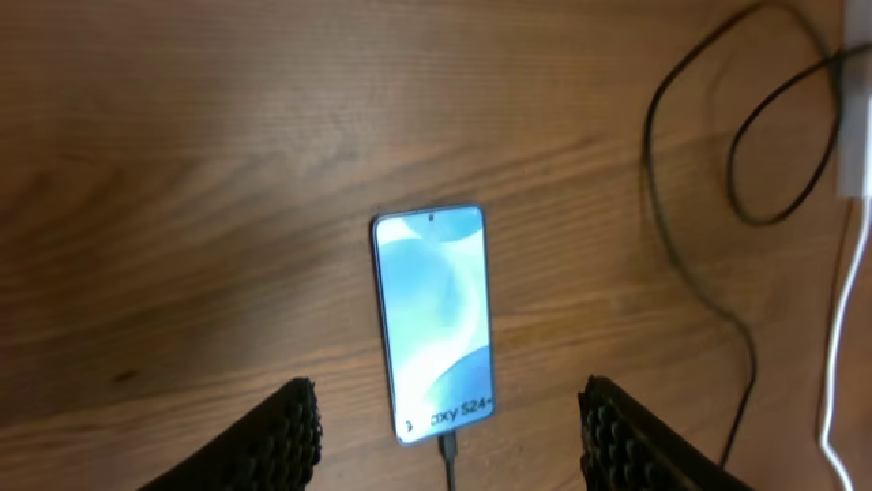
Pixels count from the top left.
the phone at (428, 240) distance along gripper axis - 18.1 centimeters
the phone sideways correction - left 0.5 centimeters
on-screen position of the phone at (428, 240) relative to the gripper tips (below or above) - above
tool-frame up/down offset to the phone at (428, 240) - down 4.7 centimeters
